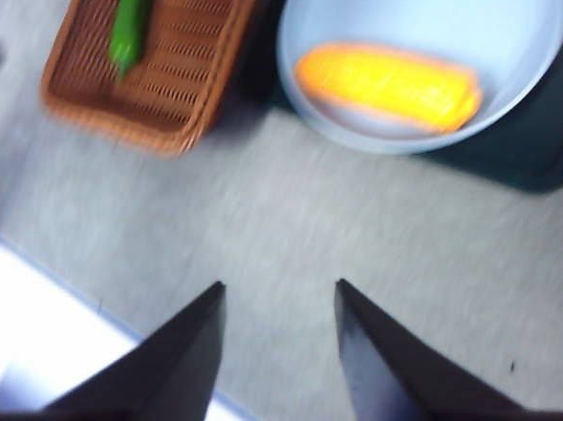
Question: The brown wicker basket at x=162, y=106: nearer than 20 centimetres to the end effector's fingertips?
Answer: No.

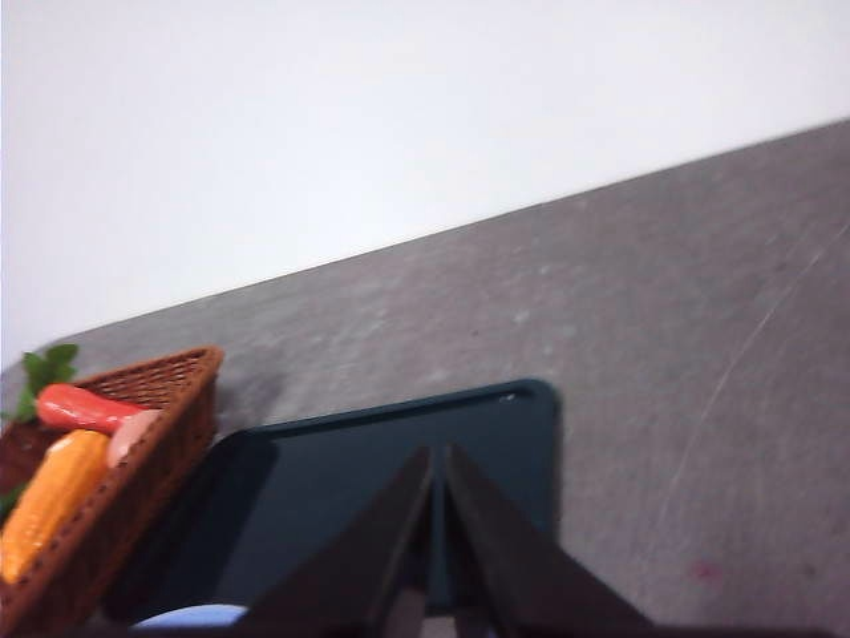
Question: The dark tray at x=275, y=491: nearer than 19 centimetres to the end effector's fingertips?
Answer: No.

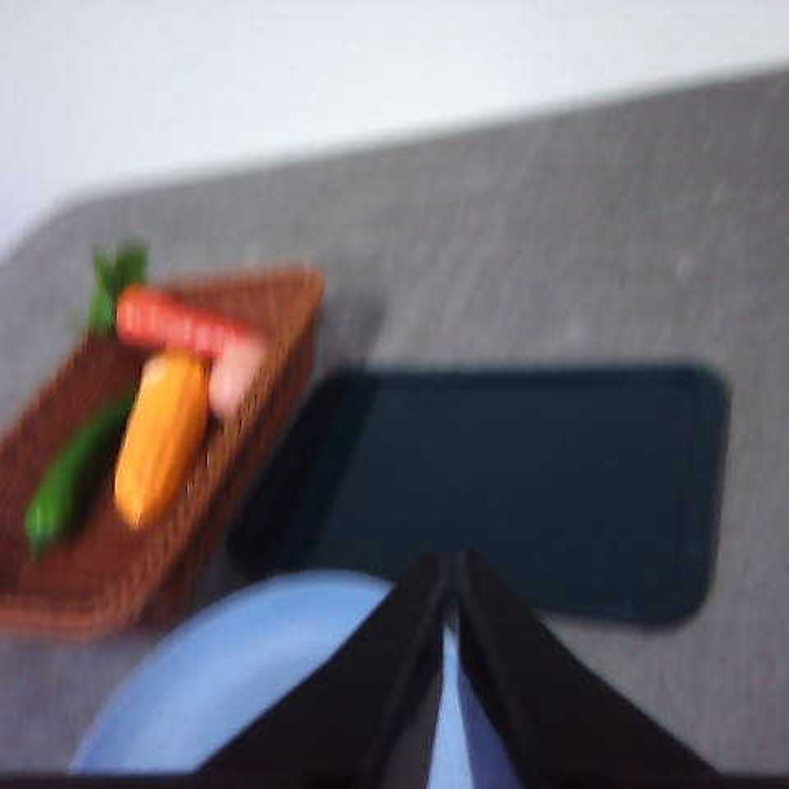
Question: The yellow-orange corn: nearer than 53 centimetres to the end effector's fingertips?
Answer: Yes.

